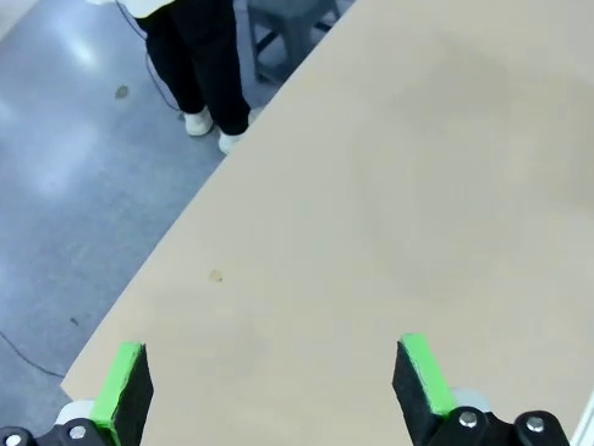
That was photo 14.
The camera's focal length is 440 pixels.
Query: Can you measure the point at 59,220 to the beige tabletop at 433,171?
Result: 168 cm
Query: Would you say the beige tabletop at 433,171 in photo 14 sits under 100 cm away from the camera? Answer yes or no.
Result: yes
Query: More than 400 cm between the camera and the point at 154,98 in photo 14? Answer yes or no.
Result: no
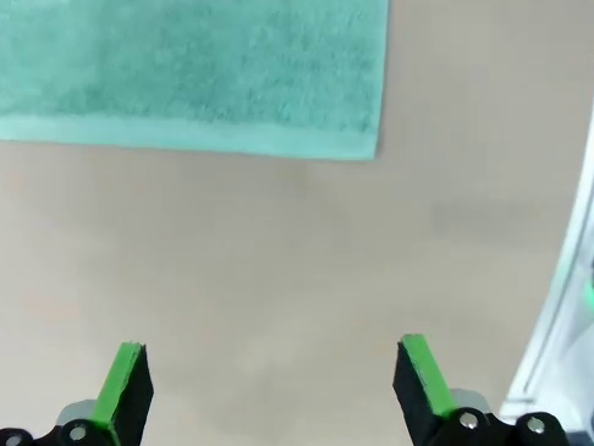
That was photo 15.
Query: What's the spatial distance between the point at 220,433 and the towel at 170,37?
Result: 32 cm
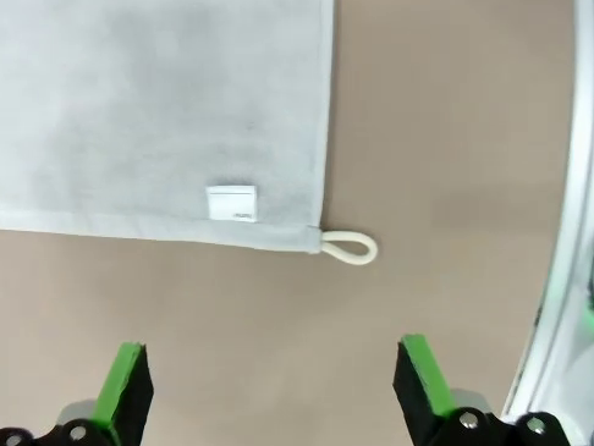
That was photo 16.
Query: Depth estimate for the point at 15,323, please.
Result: 34 cm
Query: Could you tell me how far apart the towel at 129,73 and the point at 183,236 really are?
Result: 12 cm
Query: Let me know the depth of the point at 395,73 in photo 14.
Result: 66 cm
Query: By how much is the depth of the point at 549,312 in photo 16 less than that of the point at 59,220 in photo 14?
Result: 131 cm
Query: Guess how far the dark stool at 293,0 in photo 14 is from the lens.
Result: 145 cm
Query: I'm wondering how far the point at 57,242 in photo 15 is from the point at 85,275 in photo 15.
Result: 3 cm
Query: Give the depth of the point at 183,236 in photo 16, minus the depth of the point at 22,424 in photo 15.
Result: -10 cm
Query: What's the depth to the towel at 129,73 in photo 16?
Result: 26 cm
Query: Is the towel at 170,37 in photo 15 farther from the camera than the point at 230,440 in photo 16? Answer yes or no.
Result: no
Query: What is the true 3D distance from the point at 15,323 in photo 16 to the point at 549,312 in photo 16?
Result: 55 cm
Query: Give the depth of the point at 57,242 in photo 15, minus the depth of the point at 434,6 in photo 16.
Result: 8 cm
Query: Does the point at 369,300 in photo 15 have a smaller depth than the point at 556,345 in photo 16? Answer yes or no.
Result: yes
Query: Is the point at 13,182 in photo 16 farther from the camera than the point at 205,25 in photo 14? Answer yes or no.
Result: no
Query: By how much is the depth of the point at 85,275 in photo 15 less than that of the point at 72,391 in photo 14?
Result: 21 cm
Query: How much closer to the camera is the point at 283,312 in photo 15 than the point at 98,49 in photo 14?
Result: 188 cm
